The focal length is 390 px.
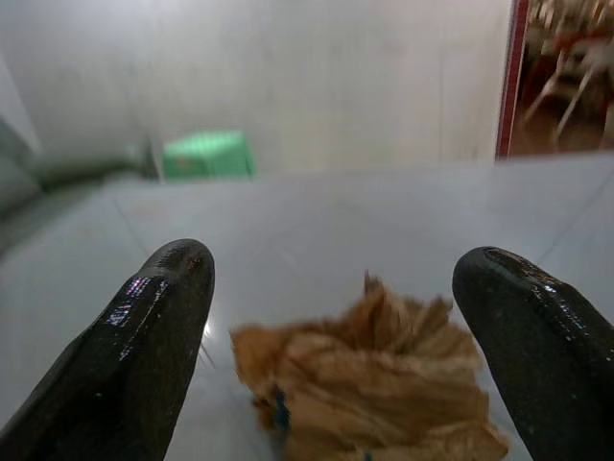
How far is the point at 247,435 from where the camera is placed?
0.711ft

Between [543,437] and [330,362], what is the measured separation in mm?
152

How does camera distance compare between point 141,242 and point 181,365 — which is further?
point 141,242

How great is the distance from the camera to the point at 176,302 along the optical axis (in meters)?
0.074

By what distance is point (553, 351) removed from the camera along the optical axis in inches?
2.69

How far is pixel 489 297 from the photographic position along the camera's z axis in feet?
0.288

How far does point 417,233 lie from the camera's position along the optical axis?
40.1 centimetres

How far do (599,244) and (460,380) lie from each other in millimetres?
247

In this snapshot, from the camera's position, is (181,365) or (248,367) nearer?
(181,365)

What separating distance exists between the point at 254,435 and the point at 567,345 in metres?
0.193

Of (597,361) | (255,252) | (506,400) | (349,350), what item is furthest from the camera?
(255,252)

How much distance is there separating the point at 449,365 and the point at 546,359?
0.498 feet

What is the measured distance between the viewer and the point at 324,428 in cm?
19.7

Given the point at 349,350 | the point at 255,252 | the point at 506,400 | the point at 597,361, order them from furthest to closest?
the point at 255,252 > the point at 349,350 > the point at 506,400 > the point at 597,361

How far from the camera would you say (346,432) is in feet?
0.640

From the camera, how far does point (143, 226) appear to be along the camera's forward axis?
50.6 centimetres

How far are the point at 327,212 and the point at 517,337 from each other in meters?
0.398

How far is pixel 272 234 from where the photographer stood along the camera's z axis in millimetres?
435

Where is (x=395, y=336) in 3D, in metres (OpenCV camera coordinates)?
(0.054, 0.066, 0.246)

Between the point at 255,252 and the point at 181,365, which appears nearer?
the point at 181,365

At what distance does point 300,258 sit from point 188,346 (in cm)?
30.1

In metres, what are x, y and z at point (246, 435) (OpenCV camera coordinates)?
(-0.036, 0.113, 0.217)

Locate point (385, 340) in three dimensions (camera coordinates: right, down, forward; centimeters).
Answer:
(4.6, 6.8, 24.3)
